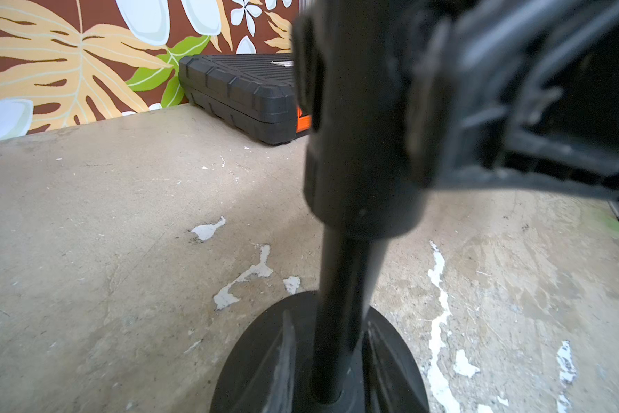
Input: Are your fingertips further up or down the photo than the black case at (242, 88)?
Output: down
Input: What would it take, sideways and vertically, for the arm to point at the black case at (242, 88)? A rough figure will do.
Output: left 13 centimeters, up 8 centimeters
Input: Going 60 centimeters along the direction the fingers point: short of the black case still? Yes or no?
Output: no
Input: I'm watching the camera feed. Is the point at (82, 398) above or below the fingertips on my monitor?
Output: below
